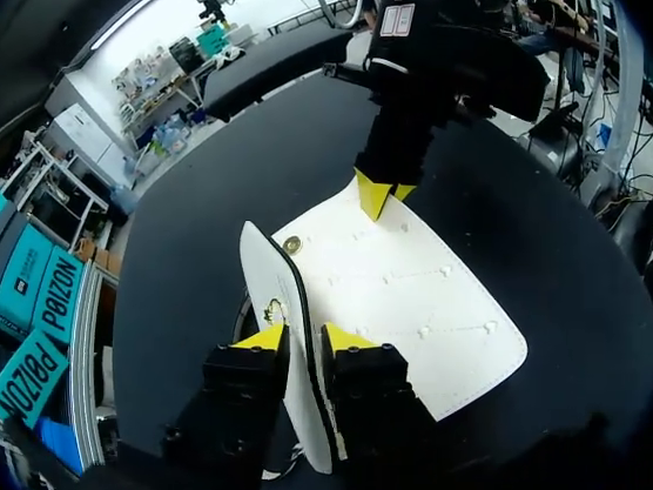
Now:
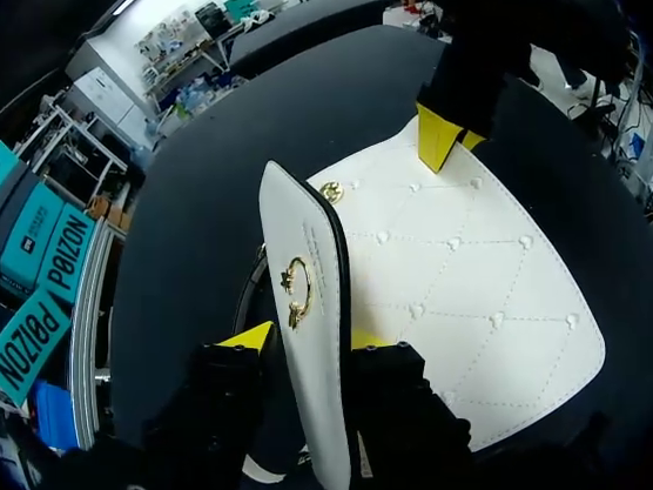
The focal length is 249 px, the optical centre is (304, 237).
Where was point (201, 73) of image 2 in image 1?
[176, 109]
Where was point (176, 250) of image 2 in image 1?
[169, 295]
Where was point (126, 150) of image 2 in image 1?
[106, 189]
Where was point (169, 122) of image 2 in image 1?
[147, 160]
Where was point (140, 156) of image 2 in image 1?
[120, 195]
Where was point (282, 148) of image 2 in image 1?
[254, 198]
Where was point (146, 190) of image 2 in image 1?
[134, 236]
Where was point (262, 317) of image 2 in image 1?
hidden
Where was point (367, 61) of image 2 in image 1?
[328, 107]
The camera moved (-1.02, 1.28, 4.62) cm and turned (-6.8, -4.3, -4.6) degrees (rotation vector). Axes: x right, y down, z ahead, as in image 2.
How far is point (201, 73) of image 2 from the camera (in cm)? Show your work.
Same point in image 1: (176, 109)
Lens distortion: too large to triangulate
Depth ≈ 324.3 cm
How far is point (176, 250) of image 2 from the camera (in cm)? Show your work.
Same point in image 1: (169, 295)
Lens distortion: too large to triangulate
Depth ≈ 30.3 cm
